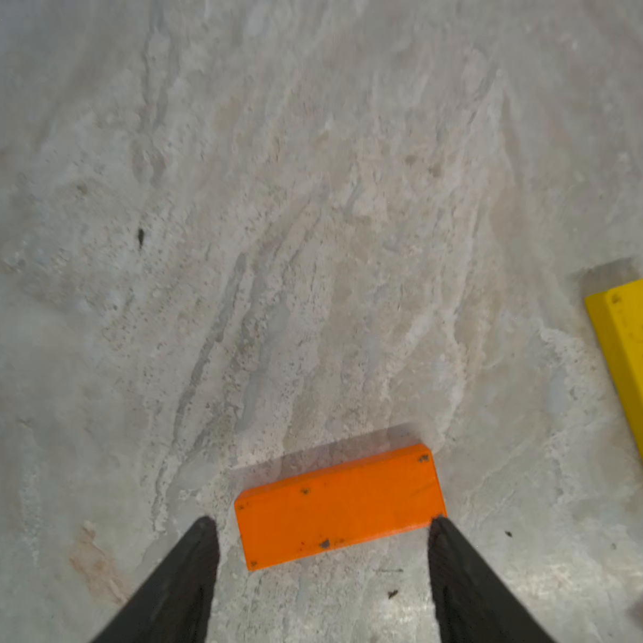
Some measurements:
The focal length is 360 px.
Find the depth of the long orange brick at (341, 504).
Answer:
Approx. 0.156 meters.
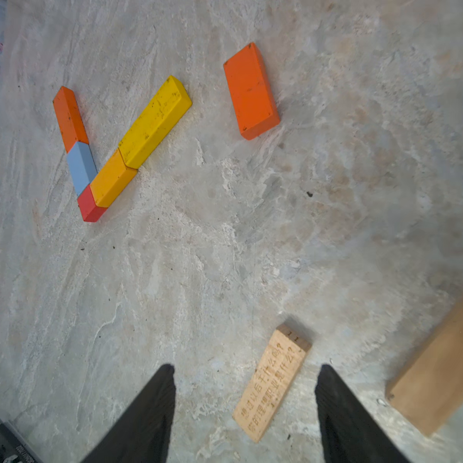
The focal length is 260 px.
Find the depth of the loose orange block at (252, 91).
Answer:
Approx. 0.196 meters.
